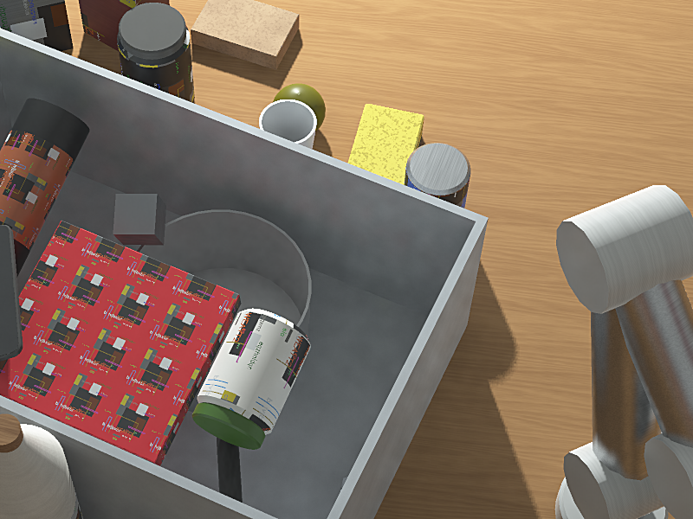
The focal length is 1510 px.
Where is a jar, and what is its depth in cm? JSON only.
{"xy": [157, 49], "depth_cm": 176.5}
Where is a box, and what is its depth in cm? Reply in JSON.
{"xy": [246, 30], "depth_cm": 193.5}
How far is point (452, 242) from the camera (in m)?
1.601
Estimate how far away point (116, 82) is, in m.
1.638
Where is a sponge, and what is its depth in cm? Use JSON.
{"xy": [386, 141], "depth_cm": 183.0}
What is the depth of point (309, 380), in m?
1.692
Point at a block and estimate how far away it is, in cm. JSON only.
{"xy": [139, 219], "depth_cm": 160.7}
